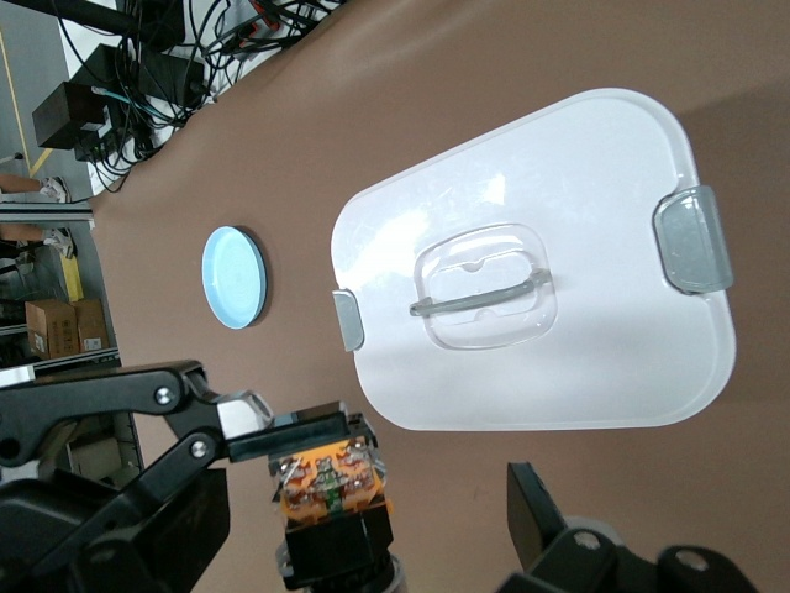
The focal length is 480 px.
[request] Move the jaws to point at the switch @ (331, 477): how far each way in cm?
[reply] 1.2 cm to the left; 0.1 cm down
